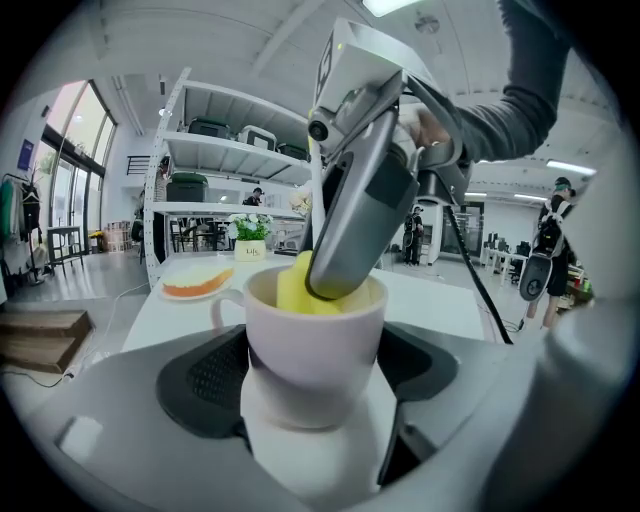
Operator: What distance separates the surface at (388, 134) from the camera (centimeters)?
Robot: Approximately 5.6 cm.
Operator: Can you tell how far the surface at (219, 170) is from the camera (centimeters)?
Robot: Approximately 116.4 cm.
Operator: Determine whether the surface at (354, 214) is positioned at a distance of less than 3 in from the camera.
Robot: Yes.
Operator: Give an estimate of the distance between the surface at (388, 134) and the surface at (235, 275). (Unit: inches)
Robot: My estimate is 15.8 in.
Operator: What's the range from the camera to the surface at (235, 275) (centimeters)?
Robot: 35.8 cm from the camera.
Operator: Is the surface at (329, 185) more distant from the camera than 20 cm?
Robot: No.
